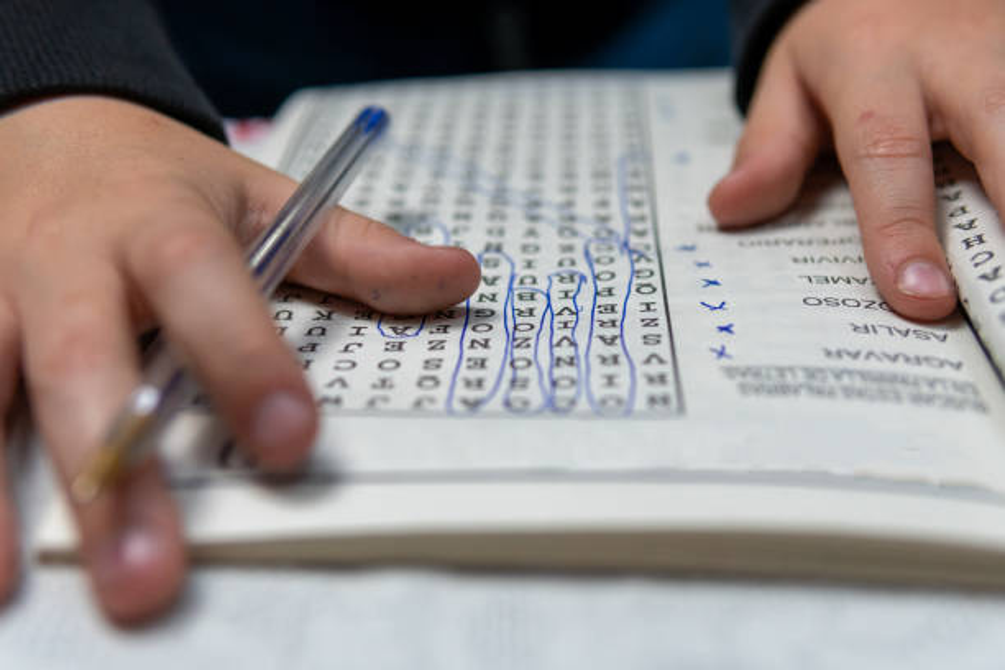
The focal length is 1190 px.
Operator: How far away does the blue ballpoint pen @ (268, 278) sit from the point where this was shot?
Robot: around 30.1cm
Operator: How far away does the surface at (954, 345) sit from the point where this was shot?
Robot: around 31.2cm
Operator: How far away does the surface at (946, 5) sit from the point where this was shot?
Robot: around 37.7cm
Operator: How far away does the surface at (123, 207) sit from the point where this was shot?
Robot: around 30.0cm
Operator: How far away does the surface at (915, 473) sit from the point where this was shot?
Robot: around 27.4cm
